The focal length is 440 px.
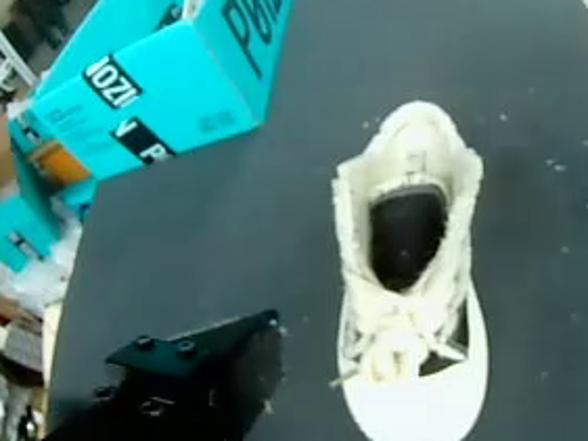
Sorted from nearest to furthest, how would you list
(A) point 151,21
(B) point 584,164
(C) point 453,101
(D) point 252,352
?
(D) point 252,352 → (B) point 584,164 → (C) point 453,101 → (A) point 151,21

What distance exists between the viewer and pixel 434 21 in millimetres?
472

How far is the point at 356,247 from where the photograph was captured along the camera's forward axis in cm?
26.1

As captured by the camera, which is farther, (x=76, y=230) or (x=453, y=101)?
(x=76, y=230)

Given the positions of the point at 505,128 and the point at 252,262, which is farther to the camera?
the point at 252,262

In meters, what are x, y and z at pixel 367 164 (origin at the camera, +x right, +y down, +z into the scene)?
(0.049, -0.038, 0.293)

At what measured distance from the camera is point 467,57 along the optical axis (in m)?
0.417

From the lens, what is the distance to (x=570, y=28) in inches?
14.90

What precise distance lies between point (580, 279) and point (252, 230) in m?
0.291

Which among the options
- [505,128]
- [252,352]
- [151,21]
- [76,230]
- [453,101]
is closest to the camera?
[252,352]

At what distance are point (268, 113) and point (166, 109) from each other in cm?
12.1

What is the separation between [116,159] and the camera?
1.841ft

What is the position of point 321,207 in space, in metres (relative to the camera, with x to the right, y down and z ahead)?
(0.025, -0.011, 0.403)

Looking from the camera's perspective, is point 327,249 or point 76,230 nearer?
point 327,249

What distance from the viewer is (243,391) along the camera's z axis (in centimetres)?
8.9

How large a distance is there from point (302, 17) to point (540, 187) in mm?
432

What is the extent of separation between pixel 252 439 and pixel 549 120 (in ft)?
1.227

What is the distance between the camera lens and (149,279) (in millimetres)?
463

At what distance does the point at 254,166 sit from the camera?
1.545 ft

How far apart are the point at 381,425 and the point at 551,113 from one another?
11.83 inches

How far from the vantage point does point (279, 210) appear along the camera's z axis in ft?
1.392

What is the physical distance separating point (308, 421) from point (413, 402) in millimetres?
106

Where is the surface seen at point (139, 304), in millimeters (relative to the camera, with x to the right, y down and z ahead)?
(-171, 90, 453)
